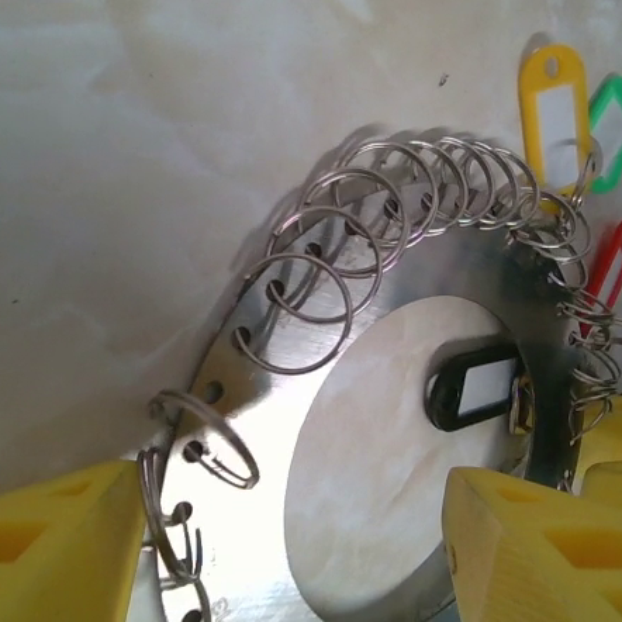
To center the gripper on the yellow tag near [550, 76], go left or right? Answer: From what I can see, right.
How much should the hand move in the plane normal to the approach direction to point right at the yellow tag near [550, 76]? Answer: The gripper should go 0.075 meters right and 0.057 meters up.
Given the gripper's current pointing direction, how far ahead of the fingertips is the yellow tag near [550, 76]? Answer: It's 0.103 meters.
